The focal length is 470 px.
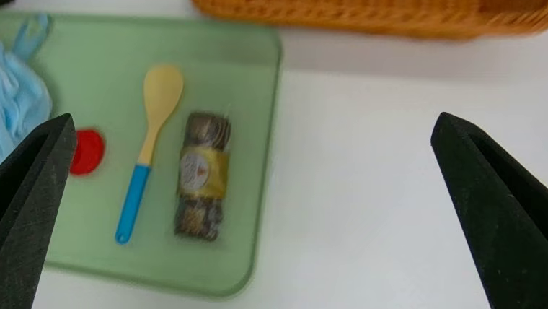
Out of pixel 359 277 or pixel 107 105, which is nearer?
pixel 359 277

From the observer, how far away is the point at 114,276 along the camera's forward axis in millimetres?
430

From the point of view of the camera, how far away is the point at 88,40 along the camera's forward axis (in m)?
0.49

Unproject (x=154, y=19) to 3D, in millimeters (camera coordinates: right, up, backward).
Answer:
(-129, 146, -491)

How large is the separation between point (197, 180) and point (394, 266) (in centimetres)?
18.8

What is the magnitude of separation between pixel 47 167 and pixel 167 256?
354 mm

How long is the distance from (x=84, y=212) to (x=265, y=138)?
19.5 cm

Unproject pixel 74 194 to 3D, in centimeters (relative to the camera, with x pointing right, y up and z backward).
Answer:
(-20.2, -4.1, -45.3)

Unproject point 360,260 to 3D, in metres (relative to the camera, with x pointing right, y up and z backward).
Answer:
(0.074, -0.093, -0.426)

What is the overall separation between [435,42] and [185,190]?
0.913 ft

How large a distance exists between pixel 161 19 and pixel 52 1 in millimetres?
138

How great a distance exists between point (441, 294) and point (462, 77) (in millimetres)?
199

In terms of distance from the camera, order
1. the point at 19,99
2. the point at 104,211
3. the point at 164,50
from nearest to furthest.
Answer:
the point at 19,99 → the point at 104,211 → the point at 164,50

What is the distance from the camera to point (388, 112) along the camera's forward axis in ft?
1.50

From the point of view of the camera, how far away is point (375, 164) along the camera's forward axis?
17.55 inches

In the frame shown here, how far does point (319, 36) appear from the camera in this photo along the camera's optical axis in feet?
1.58

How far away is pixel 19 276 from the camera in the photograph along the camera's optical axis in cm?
8.0

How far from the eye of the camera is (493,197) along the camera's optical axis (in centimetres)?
9.8

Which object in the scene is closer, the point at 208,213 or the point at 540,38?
the point at 208,213

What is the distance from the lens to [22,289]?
82 mm

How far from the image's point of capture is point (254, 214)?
1.437 feet

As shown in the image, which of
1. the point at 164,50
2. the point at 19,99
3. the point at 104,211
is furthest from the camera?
the point at 164,50

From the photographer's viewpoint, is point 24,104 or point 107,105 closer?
point 24,104
